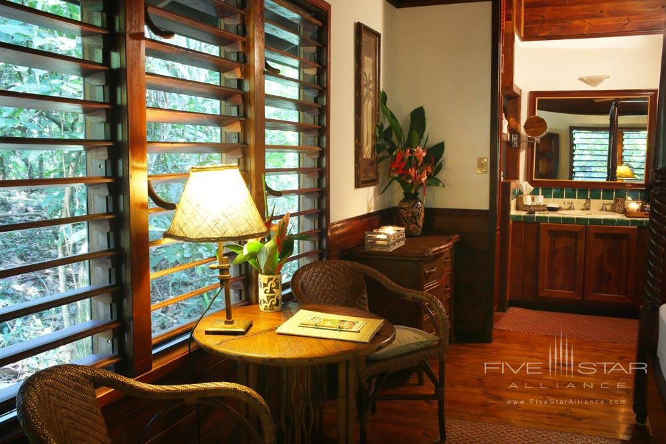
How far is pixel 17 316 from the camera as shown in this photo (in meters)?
1.58

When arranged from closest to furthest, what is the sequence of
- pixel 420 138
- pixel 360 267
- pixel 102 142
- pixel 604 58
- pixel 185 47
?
1. pixel 102 142
2. pixel 185 47
3. pixel 360 267
4. pixel 420 138
5. pixel 604 58

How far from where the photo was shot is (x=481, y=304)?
448 cm

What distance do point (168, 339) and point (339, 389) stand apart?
2.03ft

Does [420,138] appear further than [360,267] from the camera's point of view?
Yes

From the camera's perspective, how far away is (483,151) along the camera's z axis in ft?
14.6

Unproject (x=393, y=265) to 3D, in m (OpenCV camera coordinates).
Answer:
(0.35, 0.25, 3.68)

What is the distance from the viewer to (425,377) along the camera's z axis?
381 cm

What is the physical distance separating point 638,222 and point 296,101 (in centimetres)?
344

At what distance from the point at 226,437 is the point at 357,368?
58cm

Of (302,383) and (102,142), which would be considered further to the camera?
(302,383)

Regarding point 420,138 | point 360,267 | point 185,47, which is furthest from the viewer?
point 420,138

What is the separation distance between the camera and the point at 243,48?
99.2 inches

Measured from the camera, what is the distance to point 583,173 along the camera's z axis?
5.85 m

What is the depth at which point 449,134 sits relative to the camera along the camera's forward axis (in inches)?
178

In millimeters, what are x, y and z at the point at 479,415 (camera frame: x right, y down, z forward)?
(734, 969, 3219)

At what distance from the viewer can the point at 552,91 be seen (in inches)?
230

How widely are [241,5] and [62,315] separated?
4.45 ft

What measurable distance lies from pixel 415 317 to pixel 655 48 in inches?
144

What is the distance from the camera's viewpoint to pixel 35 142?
1.61 m

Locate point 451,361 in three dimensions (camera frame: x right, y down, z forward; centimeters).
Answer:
(74, 88, 405)

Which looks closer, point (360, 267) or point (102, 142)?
point (102, 142)

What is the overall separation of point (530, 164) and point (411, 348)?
3643 millimetres
